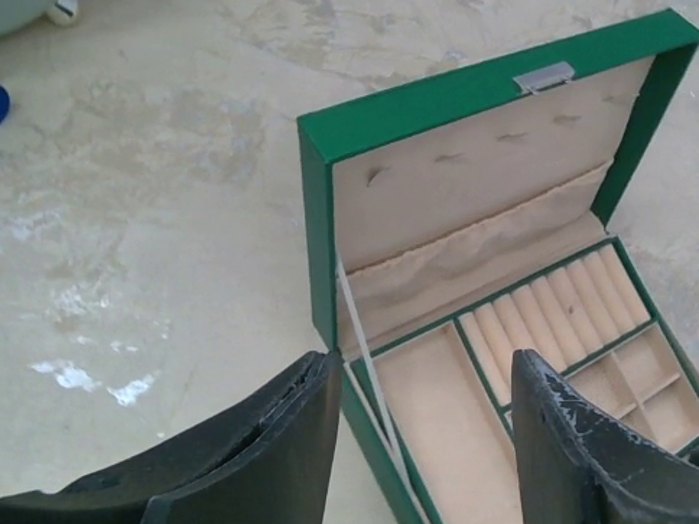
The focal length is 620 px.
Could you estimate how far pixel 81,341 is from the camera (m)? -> 0.435m
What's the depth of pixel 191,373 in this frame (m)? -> 0.433m
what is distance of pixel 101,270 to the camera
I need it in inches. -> 17.9in
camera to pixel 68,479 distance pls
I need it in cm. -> 40.2cm
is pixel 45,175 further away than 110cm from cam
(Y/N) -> N
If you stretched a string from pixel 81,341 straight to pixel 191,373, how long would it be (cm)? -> 7.1cm
